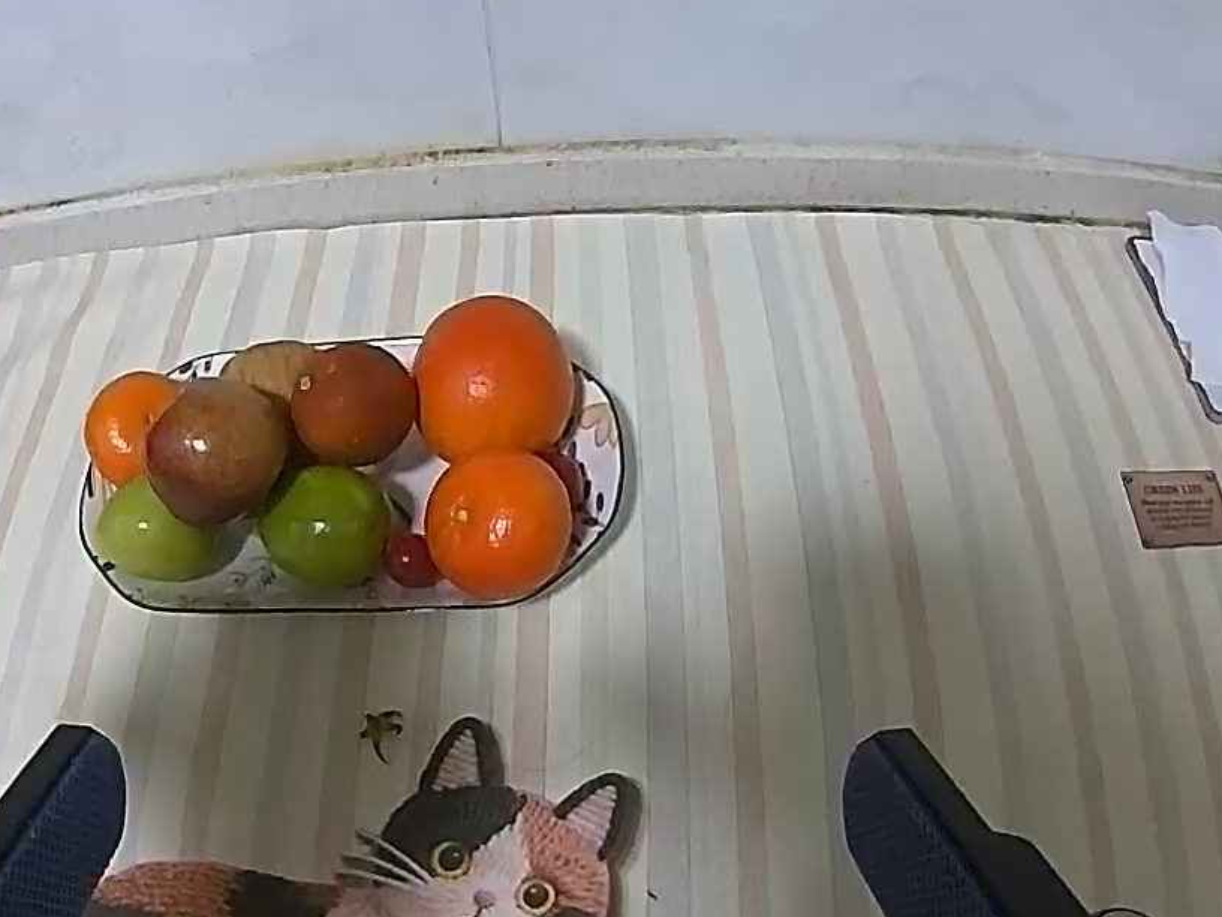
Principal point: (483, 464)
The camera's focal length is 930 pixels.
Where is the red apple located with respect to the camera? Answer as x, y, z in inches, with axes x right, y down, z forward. [-4.2, -0.4, 14.5]
